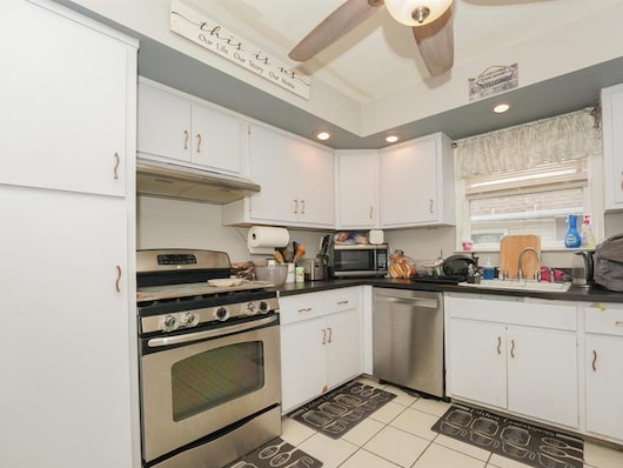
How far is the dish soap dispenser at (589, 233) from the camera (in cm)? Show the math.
Opposite edges: (584, 214), (590, 248)
Actual size ≈ 26.0 cm
Size in pixels = √((590 − 584)² + (248 − 214)²) = 35 px
Focal length ≈ 300 px
Depth = focal length × actual size ÷ size in pixels = 300 × 26.0 ÷ 35 = 222.9 cm
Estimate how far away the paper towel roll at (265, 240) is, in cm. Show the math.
Opposite edges: (246, 239), (289, 240)
Actual size ≈ 34.7 cm
Size in pixels = √((289 − 246)² + (240 − 239)²) = 43 px
Depth = focal length × actual size ÷ size in pixels = 300 × 34.7 ÷ 43 = 242.1 cm
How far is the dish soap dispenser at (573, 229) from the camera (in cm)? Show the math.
Opposite edges: (572, 214), (572, 248)
Actual size ≈ 26.1 cm
Size in pixels = 248 − 214 = 34 px
Depth = focal length × actual size ÷ size in pixels = 300 × 26.1 ÷ 34 = 230.3 cm
